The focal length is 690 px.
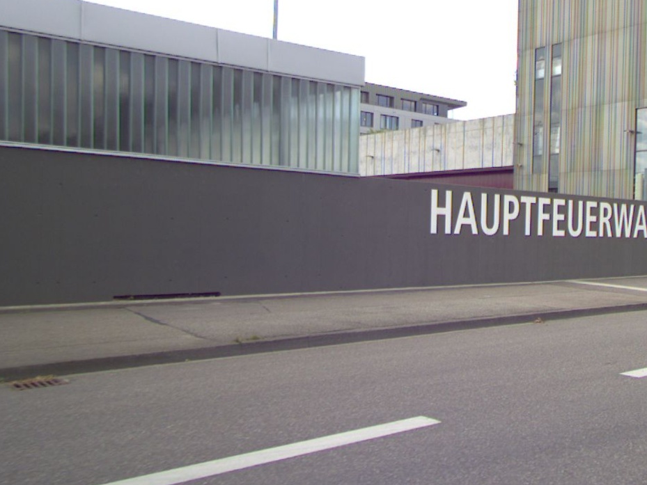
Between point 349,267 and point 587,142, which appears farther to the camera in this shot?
point 587,142

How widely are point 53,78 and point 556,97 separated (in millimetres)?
36081

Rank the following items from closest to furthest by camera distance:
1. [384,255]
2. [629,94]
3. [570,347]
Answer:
[570,347]
[384,255]
[629,94]

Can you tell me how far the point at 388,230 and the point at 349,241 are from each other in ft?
3.63

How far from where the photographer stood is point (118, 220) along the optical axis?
39.9ft

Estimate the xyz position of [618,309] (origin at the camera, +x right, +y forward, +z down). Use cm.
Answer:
(598, 1354, 130)

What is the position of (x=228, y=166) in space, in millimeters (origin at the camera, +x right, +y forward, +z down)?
(-1766, 13226, -1372)

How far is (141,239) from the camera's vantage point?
12.4 metres

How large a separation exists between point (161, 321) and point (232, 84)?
5.09 m

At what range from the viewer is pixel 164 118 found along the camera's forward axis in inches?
496

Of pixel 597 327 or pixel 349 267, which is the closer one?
pixel 597 327

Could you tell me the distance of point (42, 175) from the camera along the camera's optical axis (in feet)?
37.6

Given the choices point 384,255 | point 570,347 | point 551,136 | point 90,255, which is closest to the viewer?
point 570,347

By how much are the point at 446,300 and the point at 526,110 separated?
3328 cm

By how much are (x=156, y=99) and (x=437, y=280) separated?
7.61 metres

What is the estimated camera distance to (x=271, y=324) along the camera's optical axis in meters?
10.1

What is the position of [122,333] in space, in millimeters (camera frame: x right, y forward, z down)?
(-2601, 9322, 1143)

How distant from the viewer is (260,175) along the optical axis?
1366 centimetres

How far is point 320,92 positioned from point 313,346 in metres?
6.67

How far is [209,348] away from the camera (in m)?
8.56

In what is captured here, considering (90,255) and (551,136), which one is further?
(551,136)

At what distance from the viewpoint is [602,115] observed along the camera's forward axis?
39021mm

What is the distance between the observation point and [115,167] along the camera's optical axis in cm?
1211
